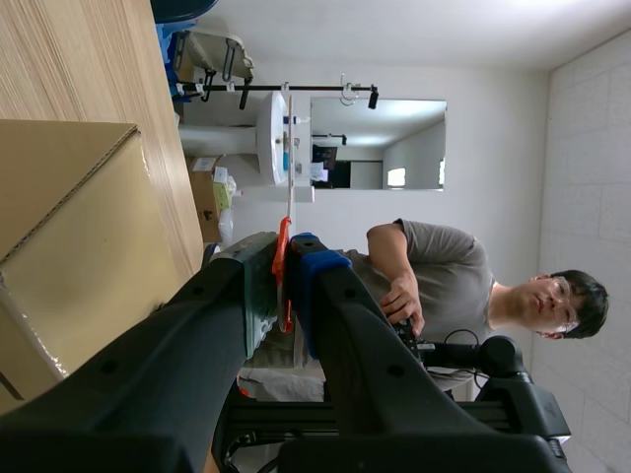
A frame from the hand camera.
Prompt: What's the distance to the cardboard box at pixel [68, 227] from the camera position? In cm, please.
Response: 13

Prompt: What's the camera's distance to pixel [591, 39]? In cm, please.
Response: 189

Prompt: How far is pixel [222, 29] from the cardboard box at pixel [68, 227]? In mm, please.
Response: 2023

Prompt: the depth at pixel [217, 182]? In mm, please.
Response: 1990

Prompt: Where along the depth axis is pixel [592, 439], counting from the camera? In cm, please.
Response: 205

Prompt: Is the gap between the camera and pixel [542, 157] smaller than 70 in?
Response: no

